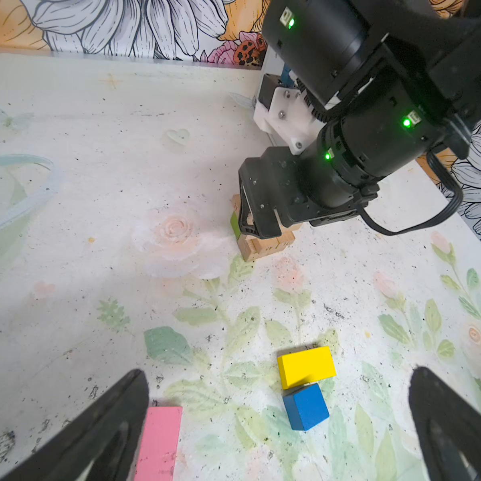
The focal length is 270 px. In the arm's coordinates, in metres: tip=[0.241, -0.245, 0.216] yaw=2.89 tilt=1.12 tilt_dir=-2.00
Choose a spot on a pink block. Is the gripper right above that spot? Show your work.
Pink block: at (160, 423)
Going straight down, the gripper lands at: (202, 422)
Error right in the image ≈ -0.036 m
Error up in the image ≈ -0.002 m
Image right, in the arm's axes = (cos(yaw), sin(yaw)) = (cos(2.89), sin(2.89)) = (-0.969, 0.249)
Image up, in the arm's axes = (-sin(yaw), cos(yaw)) = (-0.249, -0.969)
Move = error right × image right + error up × image up = -0.036 × (-0.969, 0.249) + (-0.002) × (-0.249, -0.969) = (0.035, -0.007) m
Target = tip + move = (0.241, -0.245) + (0.035, -0.007) = (0.276, -0.252) m
Length of the move = √(0.035² + (-0.007)²) = 0.036 m
Lined up (within 0.02 m)? 0.036 ≥ 0.02, so no
